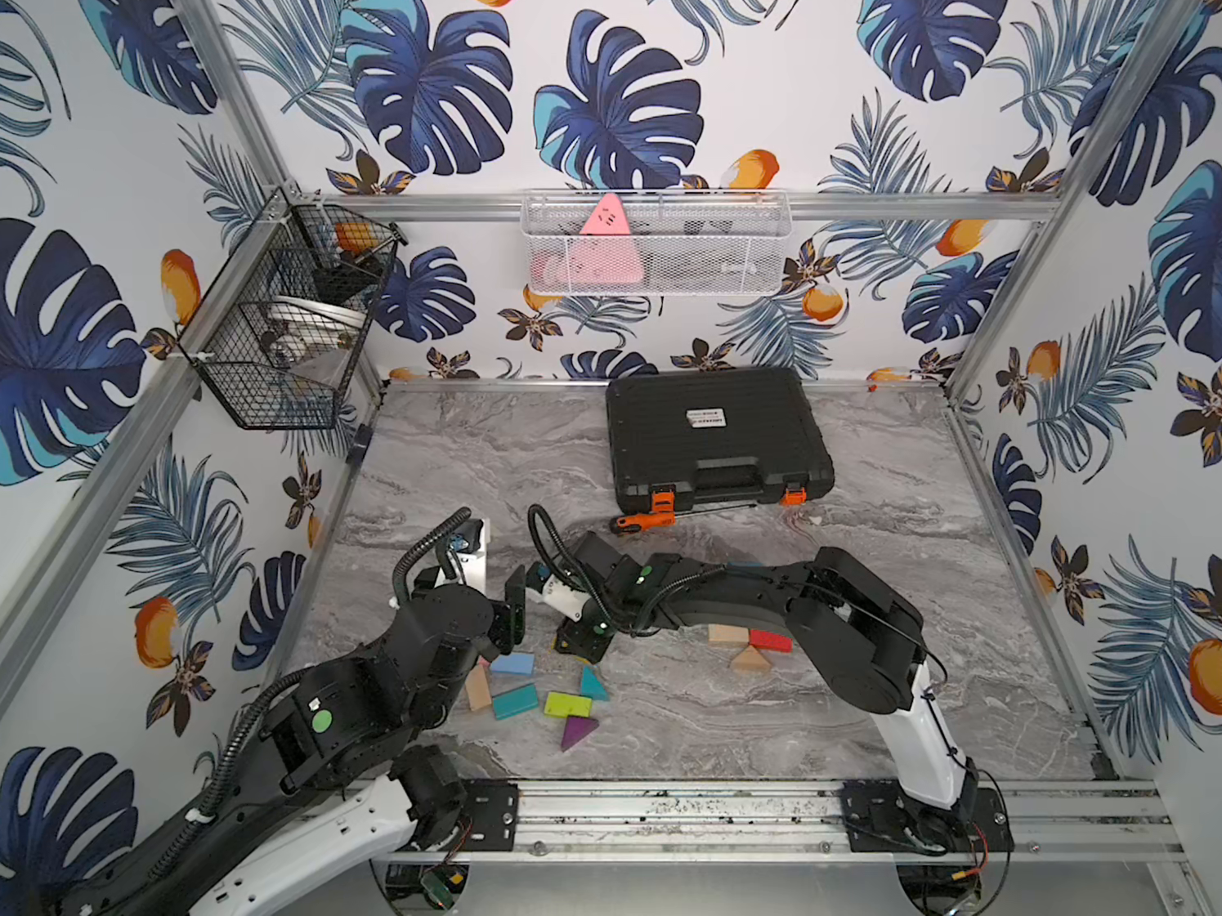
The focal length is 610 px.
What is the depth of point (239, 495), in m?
0.861
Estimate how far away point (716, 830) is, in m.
0.756
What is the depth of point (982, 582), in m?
0.973
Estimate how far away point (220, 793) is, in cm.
43.4
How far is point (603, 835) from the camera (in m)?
0.751
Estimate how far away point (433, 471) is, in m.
1.117
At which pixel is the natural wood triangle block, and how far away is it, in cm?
(745, 661), 88.1 cm
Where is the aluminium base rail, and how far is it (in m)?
(558, 819), 0.771 m
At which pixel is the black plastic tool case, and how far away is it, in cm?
(685, 436), 108.5 cm
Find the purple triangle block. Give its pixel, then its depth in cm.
(576, 728), 81.6 cm
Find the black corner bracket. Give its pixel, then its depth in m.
(365, 431), 1.163 m
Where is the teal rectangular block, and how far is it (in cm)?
(517, 701), 84.7 cm
